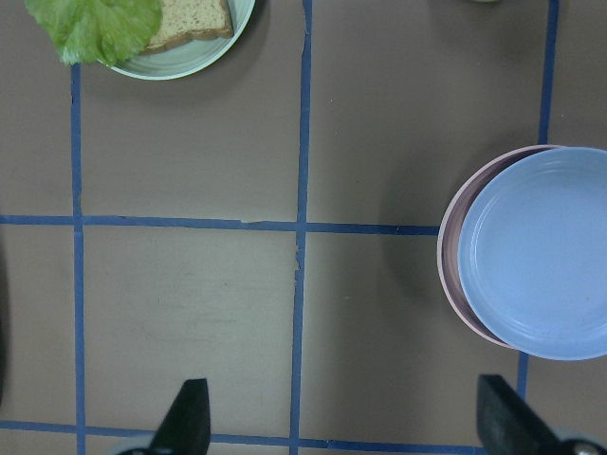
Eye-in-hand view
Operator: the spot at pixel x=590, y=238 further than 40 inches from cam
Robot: No
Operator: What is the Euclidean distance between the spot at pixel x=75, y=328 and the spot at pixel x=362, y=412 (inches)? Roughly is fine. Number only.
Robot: 13
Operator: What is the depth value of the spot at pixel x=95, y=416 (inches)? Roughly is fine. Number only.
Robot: 20
